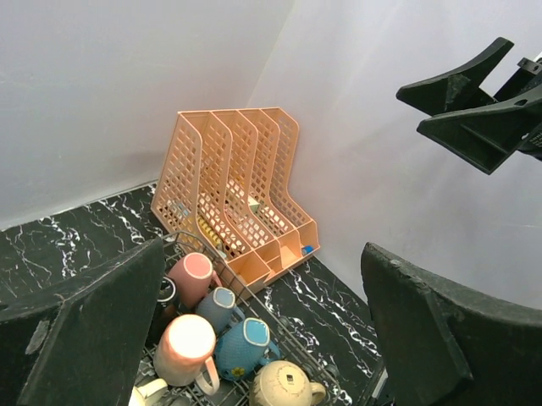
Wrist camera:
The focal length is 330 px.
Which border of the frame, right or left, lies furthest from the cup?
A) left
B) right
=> B)
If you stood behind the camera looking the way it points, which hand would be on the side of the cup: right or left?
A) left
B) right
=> A)
